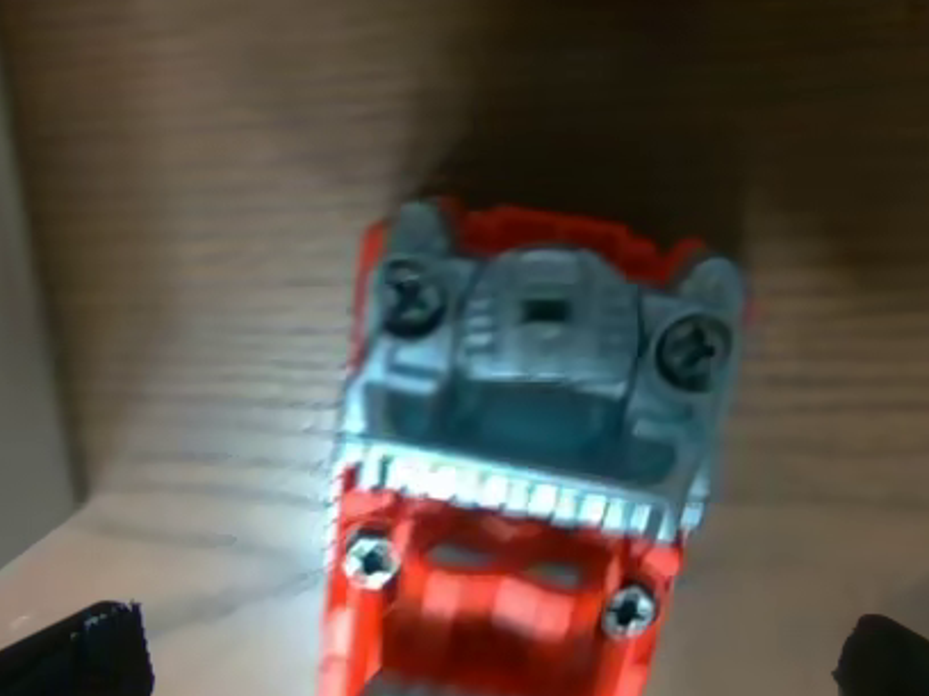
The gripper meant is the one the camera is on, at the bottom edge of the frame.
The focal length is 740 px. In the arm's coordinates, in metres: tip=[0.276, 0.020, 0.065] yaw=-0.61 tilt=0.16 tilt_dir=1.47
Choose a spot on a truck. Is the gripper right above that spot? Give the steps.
Truck: pixel (527, 494)
Spot straight below the gripper: (489, 626)
Error right in the picture ~ 0.005 m
Error up in the picture ~ 0.018 m
Picture right, in the arm's axes = (cos(yaw), sin(yaw)) = (cos(-0.61), sin(-0.61)) = (0.820, -0.573)
Picture up, in the arm's axes = (-sin(yaw), cos(yaw)) = (0.573, 0.820)
Move = error right * picture right + error up * picture up = 0.005 * (0.820, -0.573) + 0.018 * (0.573, 0.820) = (0.014, 0.012) m
Target = tip + move = (0.276, 0.020) + (0.014, 0.012) = (0.290, 0.032) m
Length of the move = sqrt(0.014**2 + 0.012**2) = 0.018 m
Lined up (within 0.02 m)? 0.018 < 0.02, so yes
